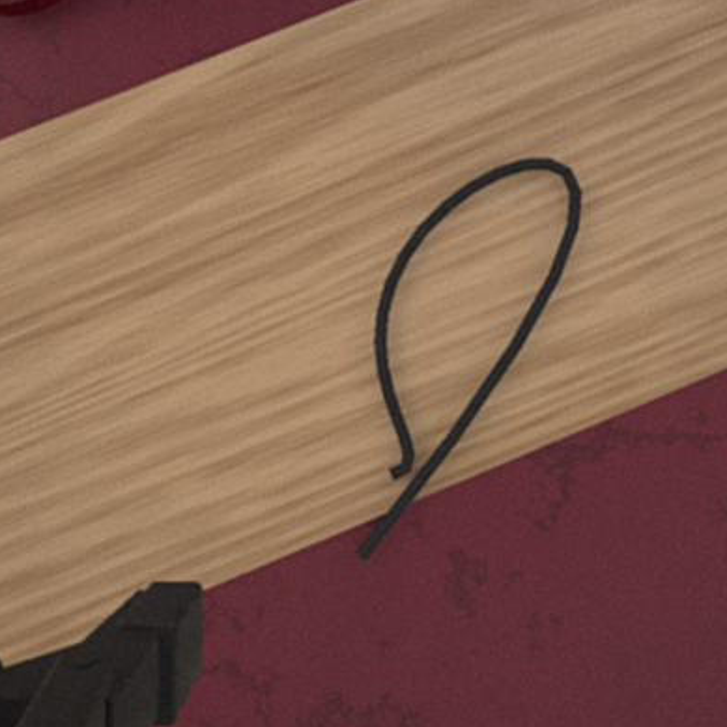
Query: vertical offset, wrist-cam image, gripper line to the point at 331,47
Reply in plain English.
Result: The TCP, moving up or down in the tool frame to center on the point at 331,47, needs to go 16.1 cm up.
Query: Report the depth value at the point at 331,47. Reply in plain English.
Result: The depth at the point at 331,47 is 42.9 cm.
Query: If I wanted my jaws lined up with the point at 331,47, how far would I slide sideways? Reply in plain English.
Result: Taken left-right from the claw, the point at 331,47 is located 6.7 cm to the left.
